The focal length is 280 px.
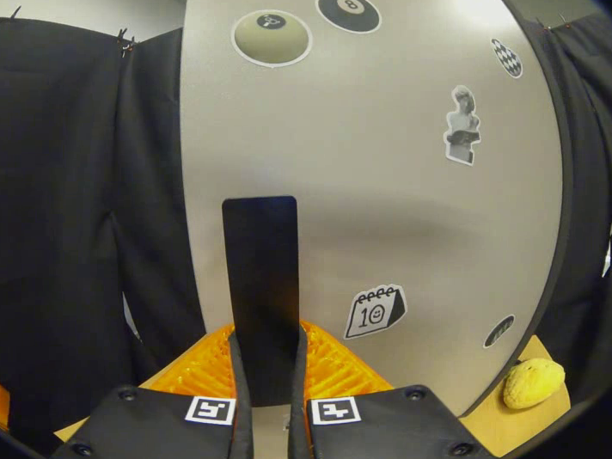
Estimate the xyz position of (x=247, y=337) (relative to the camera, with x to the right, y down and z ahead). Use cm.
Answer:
(-2.5, 5.6, 11.5)

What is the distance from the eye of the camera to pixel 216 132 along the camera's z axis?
0.12 m

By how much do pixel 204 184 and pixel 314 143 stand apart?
59 millimetres

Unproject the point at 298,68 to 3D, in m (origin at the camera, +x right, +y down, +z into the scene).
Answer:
(-0.001, -0.096, 0.123)

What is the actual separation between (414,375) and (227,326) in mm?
154

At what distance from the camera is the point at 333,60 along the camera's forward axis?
125mm

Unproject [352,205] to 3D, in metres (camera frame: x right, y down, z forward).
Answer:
(0.024, -0.014, 0.140)

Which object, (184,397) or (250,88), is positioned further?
(250,88)

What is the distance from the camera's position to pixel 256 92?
4.76 inches

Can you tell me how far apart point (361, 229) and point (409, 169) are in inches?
1.83

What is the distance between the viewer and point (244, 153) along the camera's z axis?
0.409 feet

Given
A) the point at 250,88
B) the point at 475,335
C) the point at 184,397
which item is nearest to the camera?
the point at 184,397

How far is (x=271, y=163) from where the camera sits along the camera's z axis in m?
0.13

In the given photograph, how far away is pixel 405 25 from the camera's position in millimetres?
124

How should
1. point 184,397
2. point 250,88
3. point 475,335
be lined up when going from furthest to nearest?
point 475,335
point 250,88
point 184,397

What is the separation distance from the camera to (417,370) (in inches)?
6.87

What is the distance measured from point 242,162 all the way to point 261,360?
110 mm

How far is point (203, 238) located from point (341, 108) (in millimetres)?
103

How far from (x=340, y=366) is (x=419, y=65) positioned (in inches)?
7.30

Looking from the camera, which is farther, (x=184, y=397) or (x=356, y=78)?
(x=356, y=78)

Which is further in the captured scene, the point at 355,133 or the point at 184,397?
the point at 355,133

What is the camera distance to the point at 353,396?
0.232 feet

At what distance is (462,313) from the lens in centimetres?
16.9
